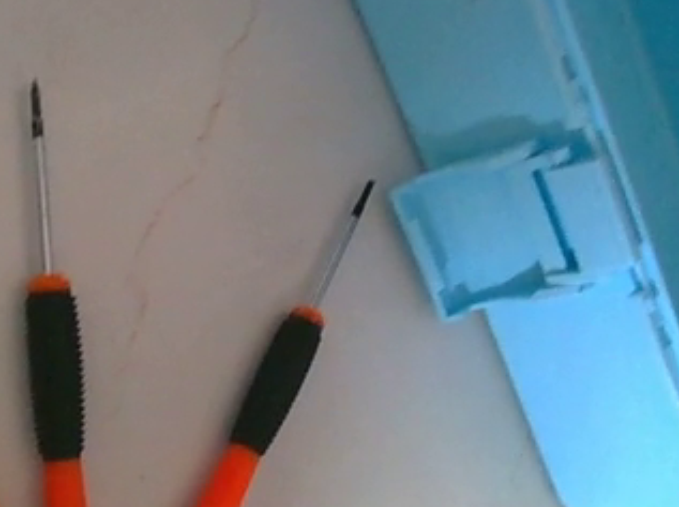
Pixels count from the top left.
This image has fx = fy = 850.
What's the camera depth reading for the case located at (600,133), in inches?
9 inches.
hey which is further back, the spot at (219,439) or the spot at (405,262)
The spot at (405,262).
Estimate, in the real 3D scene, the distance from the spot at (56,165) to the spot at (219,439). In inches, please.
3 inches.
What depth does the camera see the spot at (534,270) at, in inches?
10 inches.
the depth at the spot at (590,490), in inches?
12 inches.
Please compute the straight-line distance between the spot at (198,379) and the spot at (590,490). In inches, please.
6 inches.
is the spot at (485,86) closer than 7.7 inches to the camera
No.
